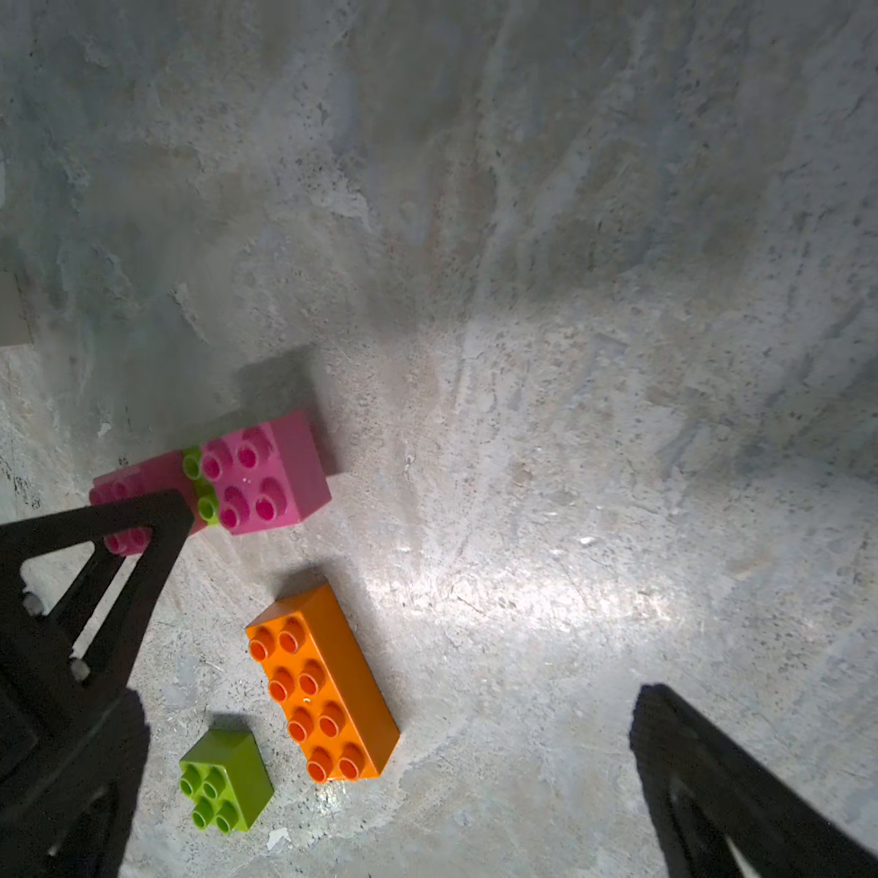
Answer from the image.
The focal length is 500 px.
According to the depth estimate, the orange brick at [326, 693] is 18 cm from the camera.
